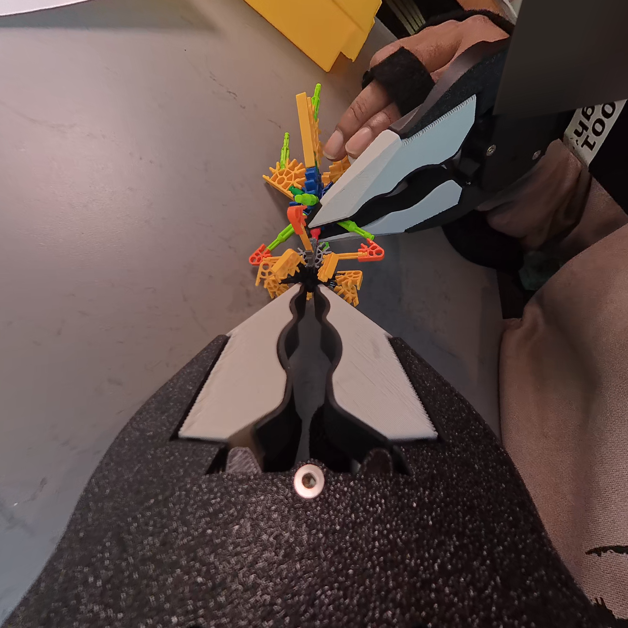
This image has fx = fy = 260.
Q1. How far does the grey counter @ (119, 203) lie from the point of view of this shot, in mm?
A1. about 143 mm

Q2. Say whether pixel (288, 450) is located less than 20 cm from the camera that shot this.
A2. yes

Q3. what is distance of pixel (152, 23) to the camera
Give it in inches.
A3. about 8 in

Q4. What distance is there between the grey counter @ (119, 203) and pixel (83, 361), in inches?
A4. about 3 in

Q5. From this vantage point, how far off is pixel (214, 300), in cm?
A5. about 15 cm

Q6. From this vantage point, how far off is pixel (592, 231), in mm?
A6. about 288 mm

